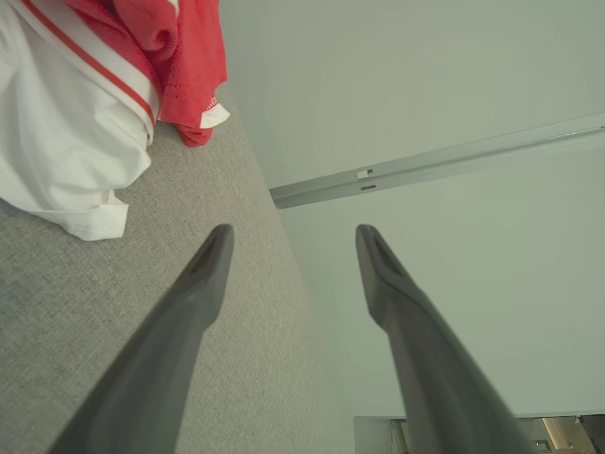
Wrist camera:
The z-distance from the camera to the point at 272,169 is seventy-one centimetres.
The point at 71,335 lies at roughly thirteen centimetres from the camera.
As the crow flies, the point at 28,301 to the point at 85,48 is eleven centimetres.
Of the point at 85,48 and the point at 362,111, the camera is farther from the point at 362,111.
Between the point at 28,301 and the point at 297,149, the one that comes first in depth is the point at 28,301.
